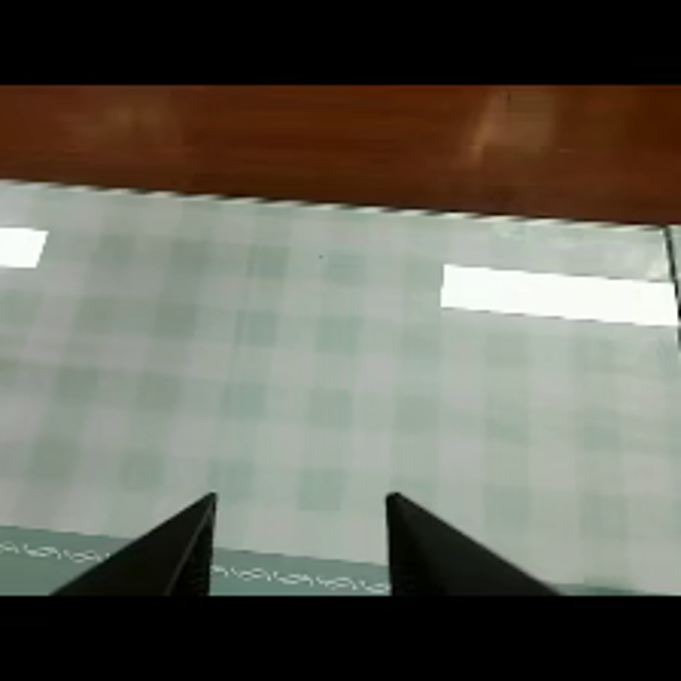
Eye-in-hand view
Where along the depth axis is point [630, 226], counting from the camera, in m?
0.72 metres.
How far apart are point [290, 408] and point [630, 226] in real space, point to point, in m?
0.41 metres.
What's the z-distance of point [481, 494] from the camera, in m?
0.60 metres.
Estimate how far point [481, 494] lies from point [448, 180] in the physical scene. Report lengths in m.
0.32 metres.
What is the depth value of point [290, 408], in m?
0.64 metres.
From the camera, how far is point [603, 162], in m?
0.66 metres.
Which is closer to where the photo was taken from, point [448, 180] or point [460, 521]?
Point [460, 521].
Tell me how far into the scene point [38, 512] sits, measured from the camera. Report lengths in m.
0.60 metres.
